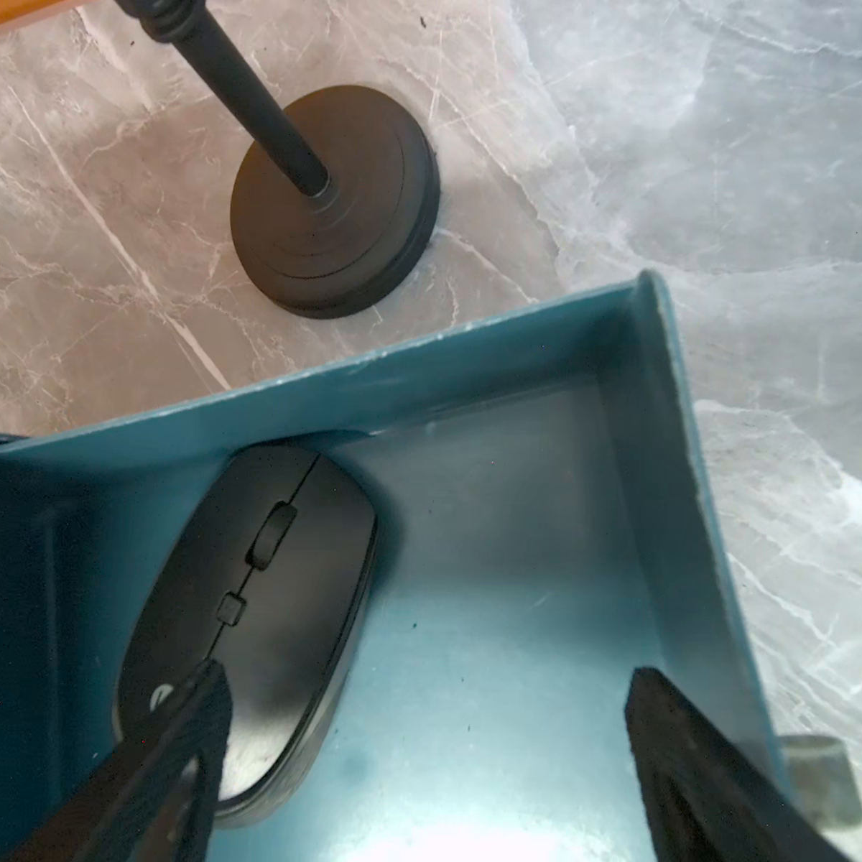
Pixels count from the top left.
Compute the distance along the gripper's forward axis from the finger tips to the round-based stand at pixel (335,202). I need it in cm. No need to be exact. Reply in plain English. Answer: The gripper's remaining advance to be level with the round-based stand at pixel (335,202) is 20 cm.
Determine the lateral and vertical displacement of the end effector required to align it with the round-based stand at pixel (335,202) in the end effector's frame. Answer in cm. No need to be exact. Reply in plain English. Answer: The in-plane displacement from the gripper axis to the round-based stand at pixel (335,202) amounts to 5 cm to the left and 7 cm up.
